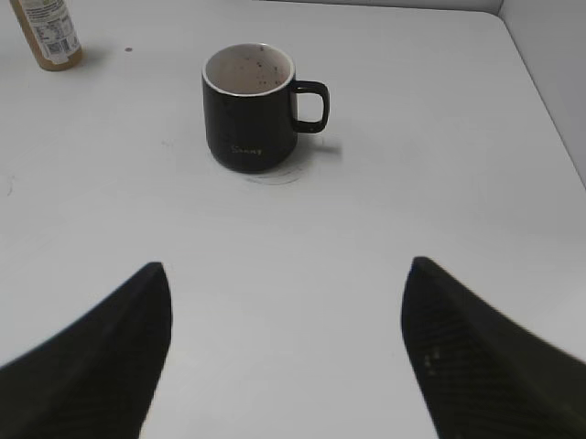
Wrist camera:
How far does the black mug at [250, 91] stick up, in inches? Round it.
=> I'd say 3 in.
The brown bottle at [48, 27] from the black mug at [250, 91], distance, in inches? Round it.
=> approx 9 in
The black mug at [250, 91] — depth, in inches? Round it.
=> Around 18 in.
